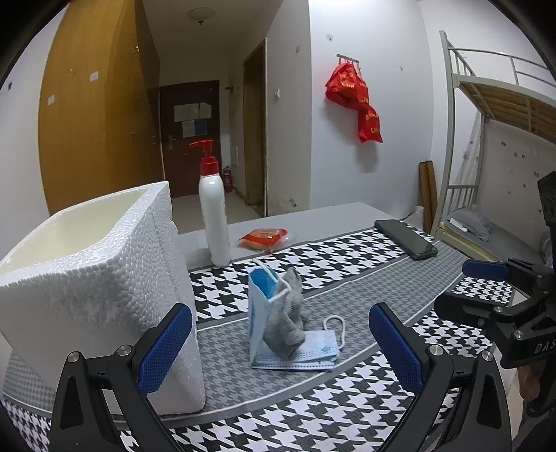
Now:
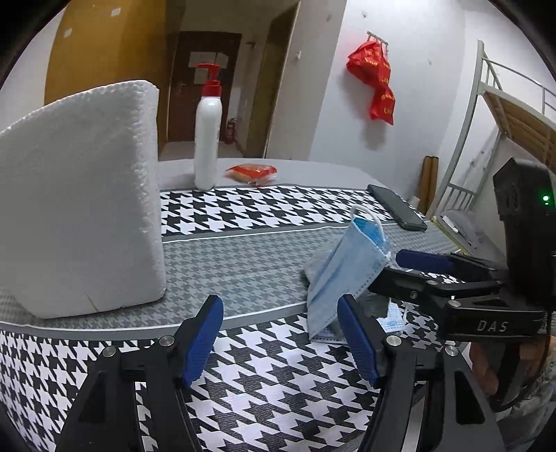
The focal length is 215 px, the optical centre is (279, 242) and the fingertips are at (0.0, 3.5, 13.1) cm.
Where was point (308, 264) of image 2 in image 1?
[336, 327]
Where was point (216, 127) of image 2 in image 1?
[222, 204]
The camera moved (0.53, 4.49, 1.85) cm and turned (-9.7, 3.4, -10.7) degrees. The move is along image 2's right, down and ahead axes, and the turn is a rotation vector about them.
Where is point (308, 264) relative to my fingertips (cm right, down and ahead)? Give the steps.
In image 1: (336, 327)
Lens distortion: too large to triangulate
Estimated depth ~ 21.1 cm
Right of the camera = (x - centre x) * depth / focal length = (308 - 279) * 21.1 / 215 = 2.8 cm
Down from the camera = (y - centre y) * depth / focal length = (264 - 242) * 21.1 / 215 = 2.2 cm
From the fingertips = (right, down, depth) - fingertips = (2.8, 2.2, 21.1) - (0.0, 3.5, 13.1) = (2.8, -1.3, 8.0) cm
Between the fingers? no
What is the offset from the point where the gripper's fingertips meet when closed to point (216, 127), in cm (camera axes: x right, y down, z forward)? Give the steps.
In image 1: (222, 204)
Lens distortion: too large to triangulate
Estimated depth ~ 26.8 cm
Right of the camera ~ -9.1 cm
Down from the camera ~ -16.6 cm
From the fingertips = (right, down, depth) - fingertips = (-9.1, -16.6, 26.8) - (0.0, 3.5, 13.1) = (-9.1, -20.1, 13.7) cm
Between the fingers? no
